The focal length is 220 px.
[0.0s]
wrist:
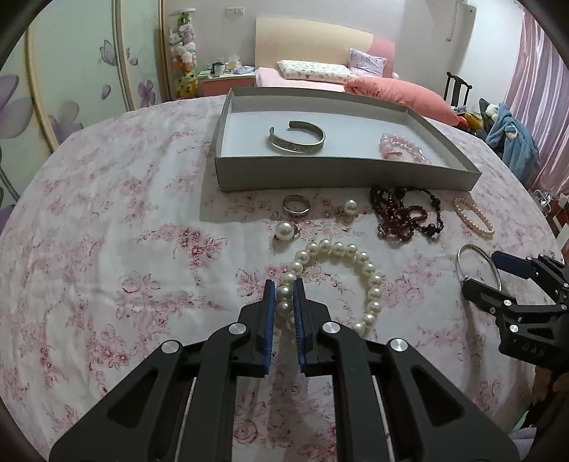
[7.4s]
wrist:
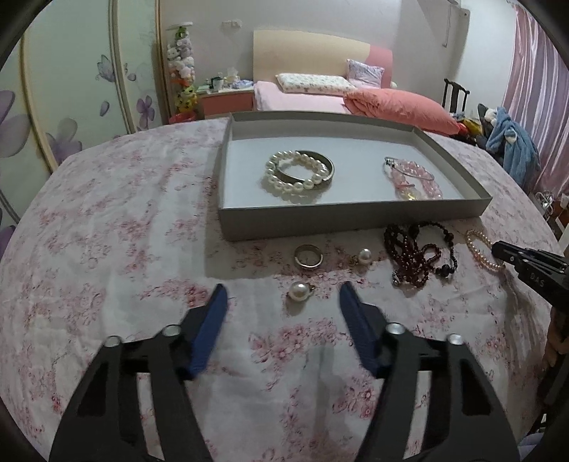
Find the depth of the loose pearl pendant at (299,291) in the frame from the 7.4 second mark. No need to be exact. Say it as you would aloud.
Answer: thirteen centimetres
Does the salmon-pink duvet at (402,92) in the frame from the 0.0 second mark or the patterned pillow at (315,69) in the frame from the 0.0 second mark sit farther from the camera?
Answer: the patterned pillow
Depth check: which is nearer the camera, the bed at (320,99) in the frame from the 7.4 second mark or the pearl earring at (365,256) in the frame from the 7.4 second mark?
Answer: the pearl earring
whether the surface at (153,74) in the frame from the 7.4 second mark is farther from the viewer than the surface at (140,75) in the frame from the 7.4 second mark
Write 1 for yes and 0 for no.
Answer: 1
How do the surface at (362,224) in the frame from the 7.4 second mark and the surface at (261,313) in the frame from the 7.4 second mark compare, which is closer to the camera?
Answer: the surface at (261,313) in the frame from the 7.4 second mark
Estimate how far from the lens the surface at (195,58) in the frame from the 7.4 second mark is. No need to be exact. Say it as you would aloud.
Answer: one hundred forty-four centimetres
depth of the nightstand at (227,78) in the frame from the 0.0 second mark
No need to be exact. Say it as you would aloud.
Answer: one hundred forty-five centimetres
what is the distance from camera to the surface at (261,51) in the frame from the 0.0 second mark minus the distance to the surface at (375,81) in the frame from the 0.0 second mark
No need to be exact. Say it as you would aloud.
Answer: forty-nine centimetres
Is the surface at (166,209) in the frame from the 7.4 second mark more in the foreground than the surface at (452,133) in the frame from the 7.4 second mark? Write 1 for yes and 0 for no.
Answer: 1
